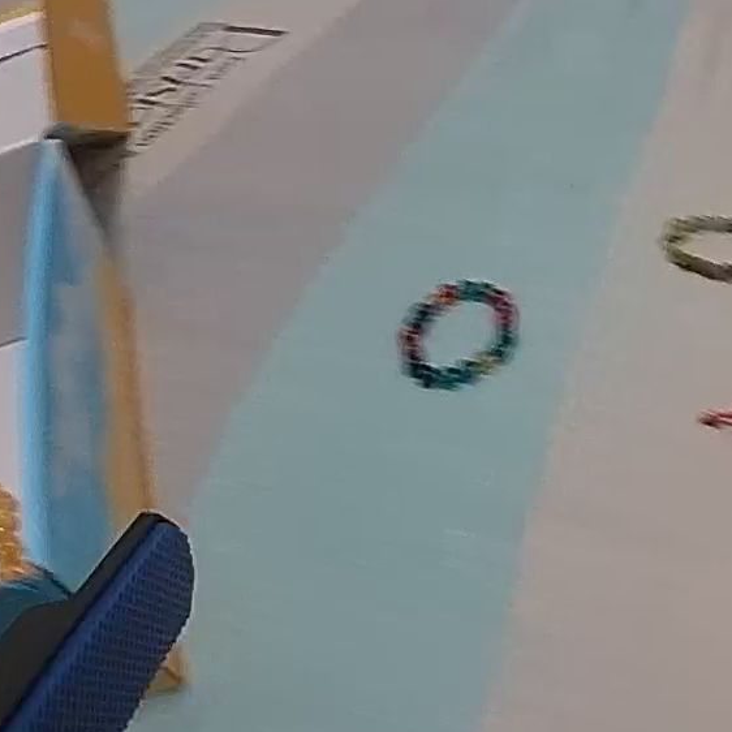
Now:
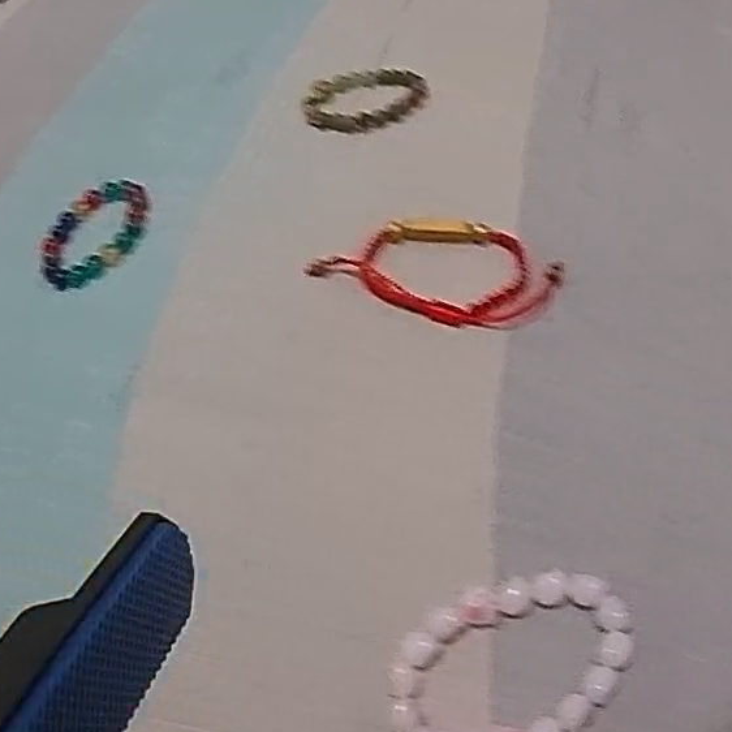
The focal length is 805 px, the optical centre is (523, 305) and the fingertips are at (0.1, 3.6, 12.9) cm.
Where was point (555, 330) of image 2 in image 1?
out of view
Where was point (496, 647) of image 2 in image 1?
out of view
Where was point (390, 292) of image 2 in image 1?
out of view
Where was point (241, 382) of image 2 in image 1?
[644, 517]
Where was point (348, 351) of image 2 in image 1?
out of view
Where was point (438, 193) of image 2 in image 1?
out of view
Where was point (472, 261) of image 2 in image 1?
out of view
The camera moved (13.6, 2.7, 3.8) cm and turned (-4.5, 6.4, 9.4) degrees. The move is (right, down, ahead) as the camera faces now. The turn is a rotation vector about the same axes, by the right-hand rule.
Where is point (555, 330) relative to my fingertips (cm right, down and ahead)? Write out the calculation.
Same point in image 1: out of view, so can't triangulate
Estimated depth ≈ 31.0 cm
Right of the camera = (x - centre x) × depth / focal length = (555 - 523) × 31.0 / 805 = 1.2 cm
Down from the camera = (y - centre y) × depth / focal length = (330 - 305) × 31.0 / 805 = 1.0 cm
Offset = (right, down, depth) - fingertips = (1.2, 1.0, 31.0) - (0.1, 3.6, 12.9) = (1.1, -2.6, 18.1) cm
Between the fingers? no
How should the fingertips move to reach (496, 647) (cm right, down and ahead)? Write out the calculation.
Same point in image 1: out of view, so can't triangulate
Estimated depth ≈ 23.9 cm
Right of the camera ≈ -0.9 cm
Down from the camera ≈ 10.9 cm
Offset = (right, down, depth) - fingertips = (-0.9, 10.9, 23.9) - (0.1, 3.6, 12.9) = (-1.0, 7.3, 11.0) cm
Between the fingers? no
